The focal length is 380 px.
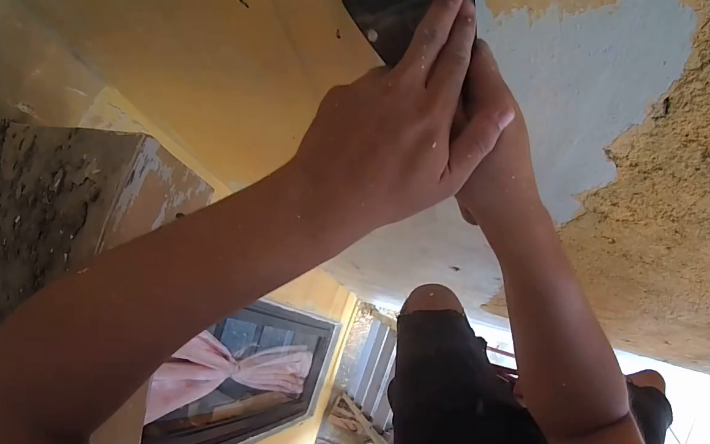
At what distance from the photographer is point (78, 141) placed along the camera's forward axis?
0.827 feet

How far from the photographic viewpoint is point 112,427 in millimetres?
227

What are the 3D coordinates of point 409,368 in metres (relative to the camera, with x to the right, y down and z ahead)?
(0.087, 0.236, 0.572)

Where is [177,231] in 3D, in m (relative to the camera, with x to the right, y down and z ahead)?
(-0.090, 0.002, 0.175)

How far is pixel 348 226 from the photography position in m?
0.193

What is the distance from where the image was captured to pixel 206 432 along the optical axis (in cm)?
108.3

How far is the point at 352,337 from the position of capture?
2.355m

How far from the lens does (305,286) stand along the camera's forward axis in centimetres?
146.8

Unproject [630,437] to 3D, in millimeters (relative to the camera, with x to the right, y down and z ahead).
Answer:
(237, 177, 217)

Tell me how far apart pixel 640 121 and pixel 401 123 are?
21.3 centimetres

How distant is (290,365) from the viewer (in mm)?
1828

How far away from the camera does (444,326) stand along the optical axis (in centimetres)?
57.9

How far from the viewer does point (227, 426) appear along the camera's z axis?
4.012 feet

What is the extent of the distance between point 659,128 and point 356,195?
0.255 metres
